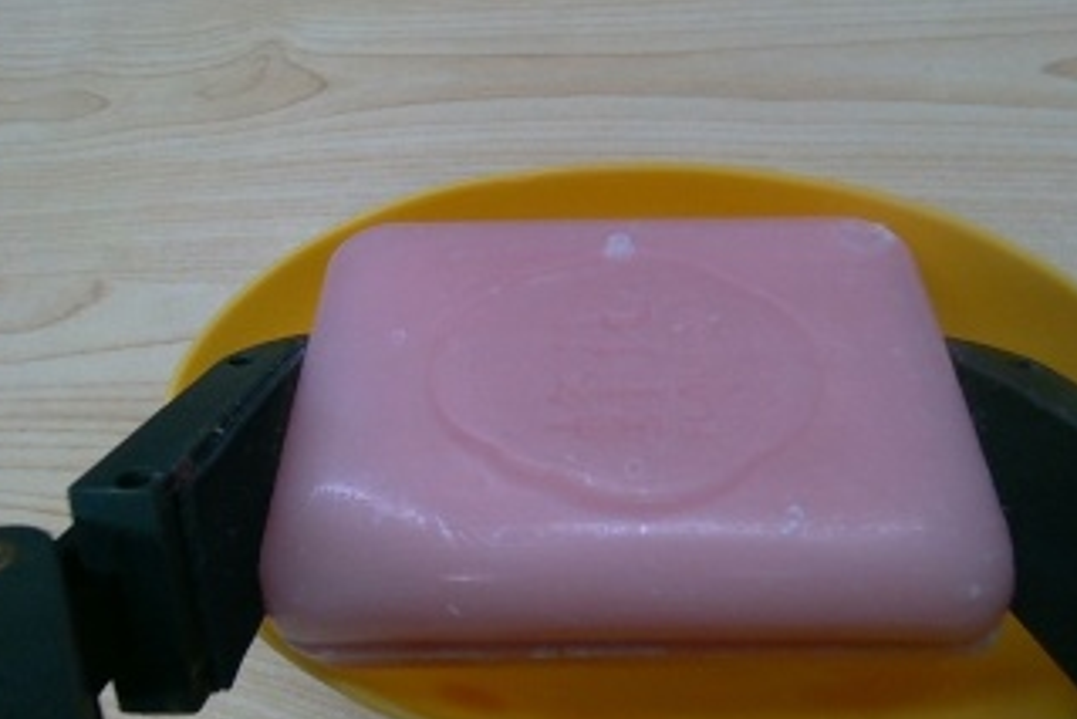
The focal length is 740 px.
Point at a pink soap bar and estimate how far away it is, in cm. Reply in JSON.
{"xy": [633, 447], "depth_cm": 7.3}
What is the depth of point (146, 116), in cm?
20.0
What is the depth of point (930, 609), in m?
0.067
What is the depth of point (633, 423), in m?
0.074
